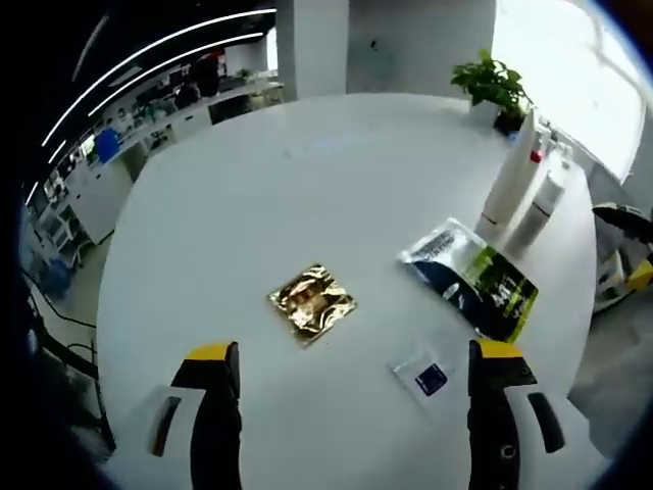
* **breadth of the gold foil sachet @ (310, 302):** 57 millimetres
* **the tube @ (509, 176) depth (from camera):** 173 millimetres
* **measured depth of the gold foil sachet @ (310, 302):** 193 millimetres
